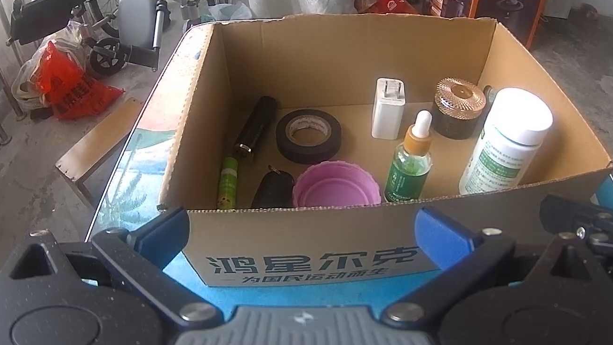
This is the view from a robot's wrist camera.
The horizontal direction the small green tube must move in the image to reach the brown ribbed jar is right.
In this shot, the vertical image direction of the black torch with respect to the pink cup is up.
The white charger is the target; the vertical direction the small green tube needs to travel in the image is up.
